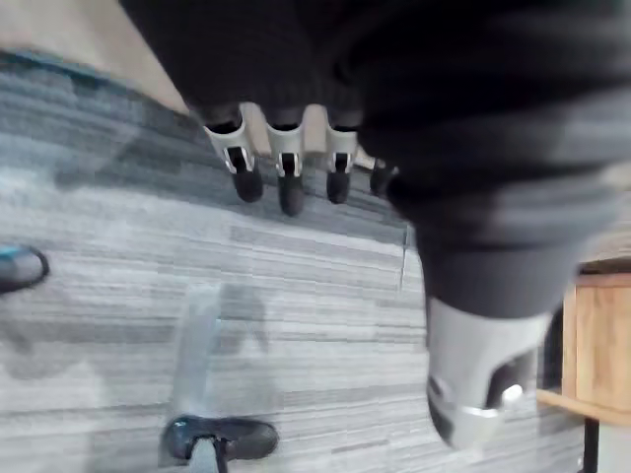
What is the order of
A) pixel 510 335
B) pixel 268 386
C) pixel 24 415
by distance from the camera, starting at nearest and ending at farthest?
pixel 510 335 < pixel 24 415 < pixel 268 386

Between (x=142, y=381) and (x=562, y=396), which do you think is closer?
(x=142, y=381)

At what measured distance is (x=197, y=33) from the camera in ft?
0.201

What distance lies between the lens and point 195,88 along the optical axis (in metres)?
0.078

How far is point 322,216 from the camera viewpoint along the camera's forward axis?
25.36 inches

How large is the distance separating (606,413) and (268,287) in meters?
0.956

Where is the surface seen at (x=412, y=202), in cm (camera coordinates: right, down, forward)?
(1.8, -0.9, 6.2)

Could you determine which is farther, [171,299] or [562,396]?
[562,396]

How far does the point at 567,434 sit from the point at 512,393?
1556mm

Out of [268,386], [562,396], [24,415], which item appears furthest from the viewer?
[562,396]

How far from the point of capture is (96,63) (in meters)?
0.222

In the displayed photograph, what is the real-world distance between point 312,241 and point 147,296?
31.0 cm

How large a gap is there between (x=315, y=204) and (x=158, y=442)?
49.3 centimetres

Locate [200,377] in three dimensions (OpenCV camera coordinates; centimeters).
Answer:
(-20.6, 22.1, 49.9)

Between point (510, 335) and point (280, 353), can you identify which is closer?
point (510, 335)

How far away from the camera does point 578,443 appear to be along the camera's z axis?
1.168 meters

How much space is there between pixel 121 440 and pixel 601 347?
115.6 centimetres

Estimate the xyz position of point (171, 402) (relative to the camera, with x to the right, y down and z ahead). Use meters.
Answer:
(-0.243, 0.250, 0.476)

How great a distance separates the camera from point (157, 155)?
1.622ft

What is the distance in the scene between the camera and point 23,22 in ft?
0.609

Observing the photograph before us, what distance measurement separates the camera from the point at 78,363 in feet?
1.413

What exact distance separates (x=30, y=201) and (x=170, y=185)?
18.1 cm

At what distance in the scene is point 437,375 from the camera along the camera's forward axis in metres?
0.075
